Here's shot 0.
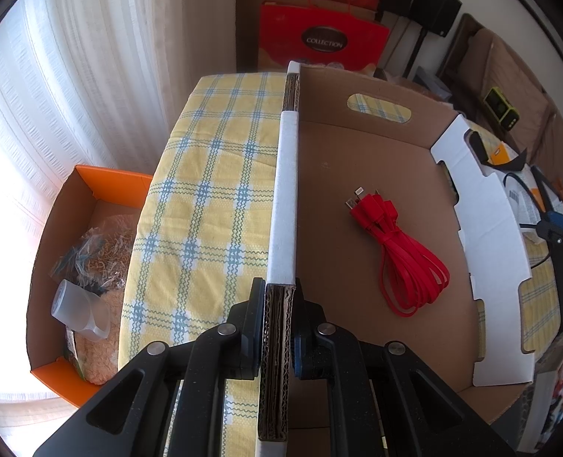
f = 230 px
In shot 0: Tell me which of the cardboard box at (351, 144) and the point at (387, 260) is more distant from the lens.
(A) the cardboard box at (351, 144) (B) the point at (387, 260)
(A) the cardboard box at (351, 144)
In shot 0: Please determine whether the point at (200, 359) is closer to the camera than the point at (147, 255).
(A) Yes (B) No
(A) Yes
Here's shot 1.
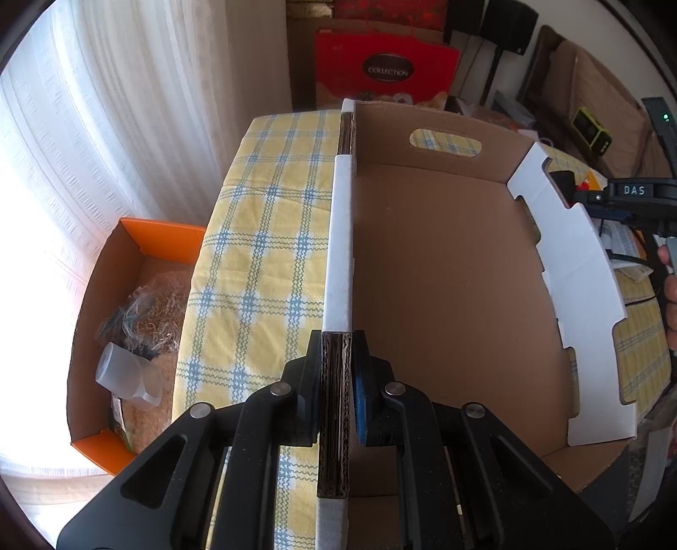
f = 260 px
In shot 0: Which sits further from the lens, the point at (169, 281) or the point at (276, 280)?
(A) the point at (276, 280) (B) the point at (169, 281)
(B) the point at (169, 281)
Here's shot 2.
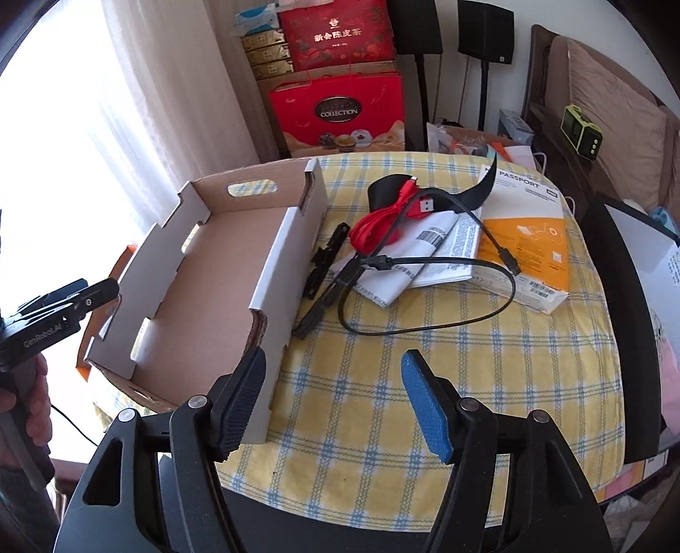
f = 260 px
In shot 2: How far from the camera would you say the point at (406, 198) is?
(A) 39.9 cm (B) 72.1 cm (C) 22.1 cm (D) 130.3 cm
(C) 22.1 cm
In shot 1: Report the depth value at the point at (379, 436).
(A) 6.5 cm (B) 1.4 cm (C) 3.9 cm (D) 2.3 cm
(A) 6.5 cm
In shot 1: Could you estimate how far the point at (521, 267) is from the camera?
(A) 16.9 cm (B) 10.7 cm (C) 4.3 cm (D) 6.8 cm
(A) 16.9 cm
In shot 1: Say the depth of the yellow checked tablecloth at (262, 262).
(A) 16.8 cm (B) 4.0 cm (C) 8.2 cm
(A) 16.8 cm
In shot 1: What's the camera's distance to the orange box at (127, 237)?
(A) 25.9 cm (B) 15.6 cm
(A) 25.9 cm
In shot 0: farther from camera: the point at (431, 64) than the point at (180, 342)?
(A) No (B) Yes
(B) Yes
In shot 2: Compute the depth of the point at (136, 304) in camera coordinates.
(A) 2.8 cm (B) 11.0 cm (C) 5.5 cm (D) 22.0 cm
(D) 22.0 cm
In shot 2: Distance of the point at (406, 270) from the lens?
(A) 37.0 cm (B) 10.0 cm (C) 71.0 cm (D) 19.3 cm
(D) 19.3 cm
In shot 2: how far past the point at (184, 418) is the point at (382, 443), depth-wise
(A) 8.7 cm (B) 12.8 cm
(A) 8.7 cm
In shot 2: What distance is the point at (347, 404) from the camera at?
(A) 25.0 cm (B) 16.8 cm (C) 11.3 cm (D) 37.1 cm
(B) 16.8 cm
